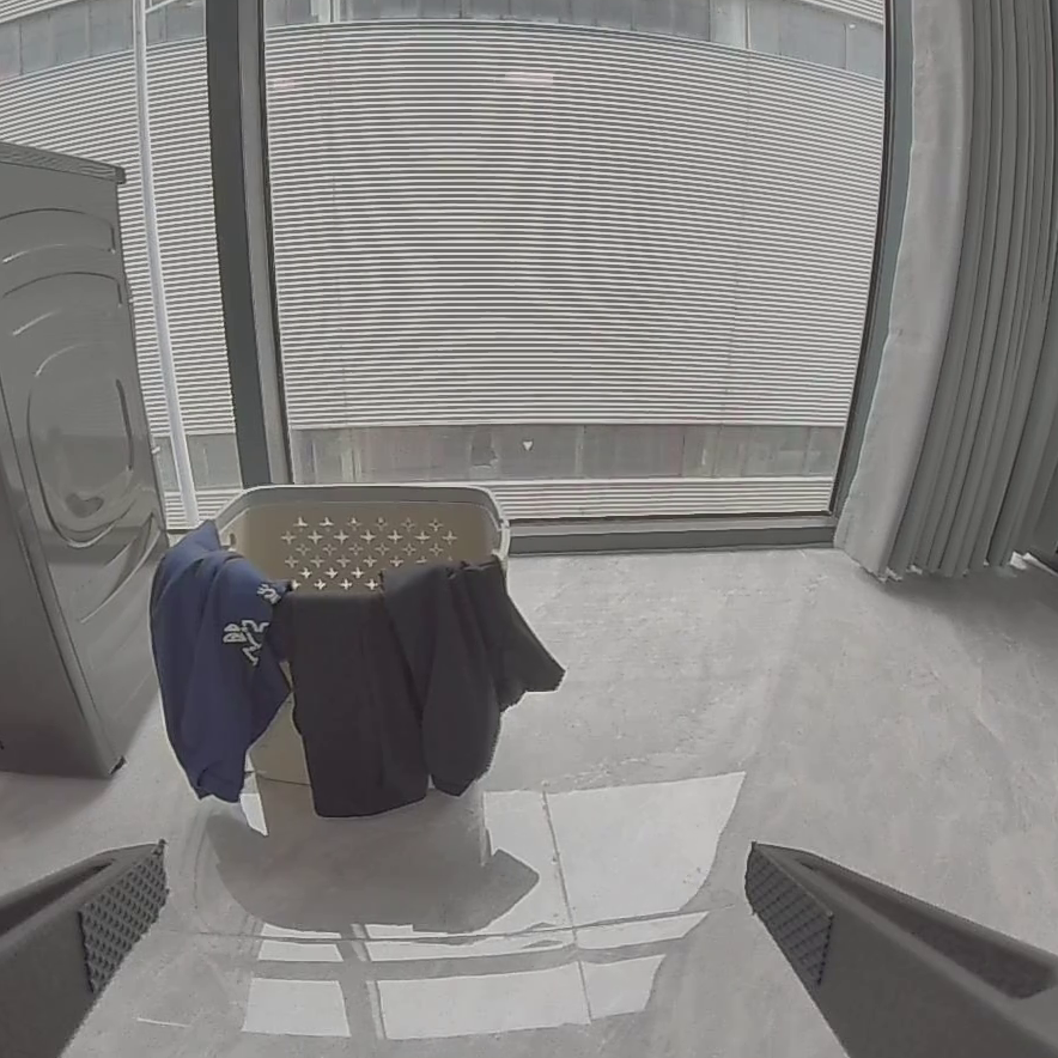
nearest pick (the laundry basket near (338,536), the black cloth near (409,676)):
black cloth
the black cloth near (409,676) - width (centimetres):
30
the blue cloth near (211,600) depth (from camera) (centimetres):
65
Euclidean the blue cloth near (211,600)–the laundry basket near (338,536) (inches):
11
